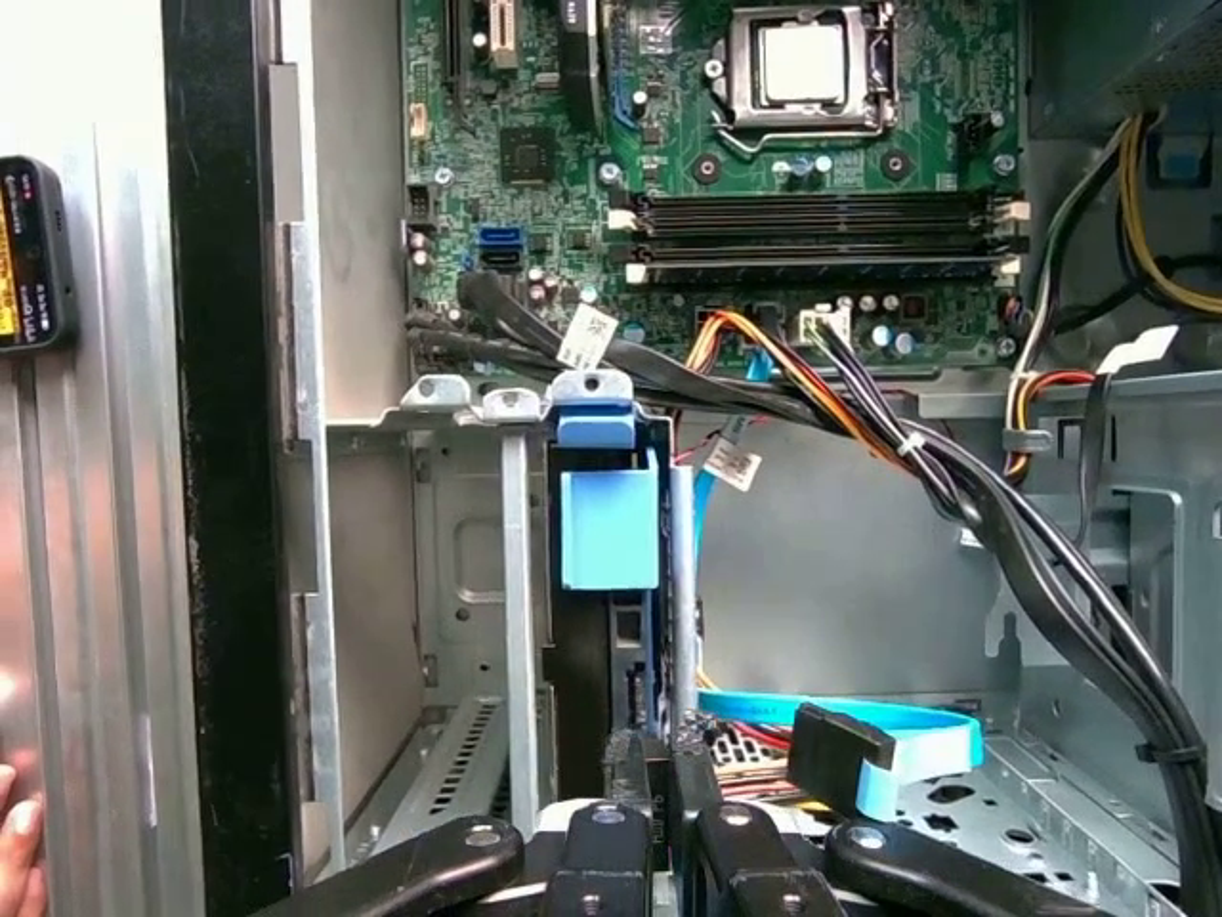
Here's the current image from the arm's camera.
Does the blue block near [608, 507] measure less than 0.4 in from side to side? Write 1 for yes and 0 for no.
0
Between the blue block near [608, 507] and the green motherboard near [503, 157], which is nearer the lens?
The blue block
